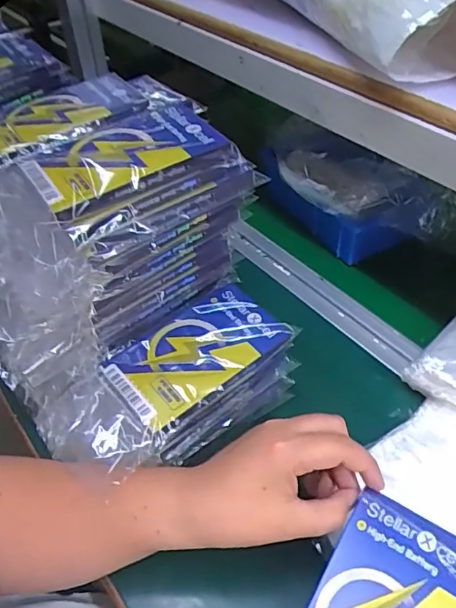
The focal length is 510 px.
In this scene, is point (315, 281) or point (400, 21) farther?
point (315, 281)

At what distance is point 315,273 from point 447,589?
0.364 metres

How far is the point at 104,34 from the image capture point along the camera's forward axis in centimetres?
108.6

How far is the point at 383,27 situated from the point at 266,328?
240 mm

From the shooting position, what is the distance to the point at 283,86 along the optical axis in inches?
20.04

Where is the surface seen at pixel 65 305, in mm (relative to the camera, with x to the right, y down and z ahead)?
(-116, 1, 370)

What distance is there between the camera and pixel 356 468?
13.02 inches

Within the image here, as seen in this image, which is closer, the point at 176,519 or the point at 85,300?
the point at 176,519

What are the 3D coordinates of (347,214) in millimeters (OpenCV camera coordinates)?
(131, -98, 558)

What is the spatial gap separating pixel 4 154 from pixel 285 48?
271 mm

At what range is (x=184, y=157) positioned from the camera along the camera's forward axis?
365mm

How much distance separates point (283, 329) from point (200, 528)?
0.166 meters

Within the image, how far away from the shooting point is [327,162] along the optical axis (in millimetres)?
559

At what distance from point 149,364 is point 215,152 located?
17.0cm

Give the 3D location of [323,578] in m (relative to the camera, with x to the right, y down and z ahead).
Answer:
(0.058, 0.167, 0.316)

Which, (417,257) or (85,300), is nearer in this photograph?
(85,300)

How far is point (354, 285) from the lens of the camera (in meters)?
0.606

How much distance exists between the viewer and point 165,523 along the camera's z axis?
1.089 ft

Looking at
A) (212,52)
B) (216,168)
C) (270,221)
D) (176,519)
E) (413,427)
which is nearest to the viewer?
(176,519)

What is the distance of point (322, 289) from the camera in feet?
1.921

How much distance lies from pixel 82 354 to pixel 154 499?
0.128 metres

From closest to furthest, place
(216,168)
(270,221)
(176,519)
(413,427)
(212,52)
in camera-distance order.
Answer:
(176,519) < (216,168) < (413,427) < (212,52) < (270,221)

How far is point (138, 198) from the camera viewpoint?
0.353m
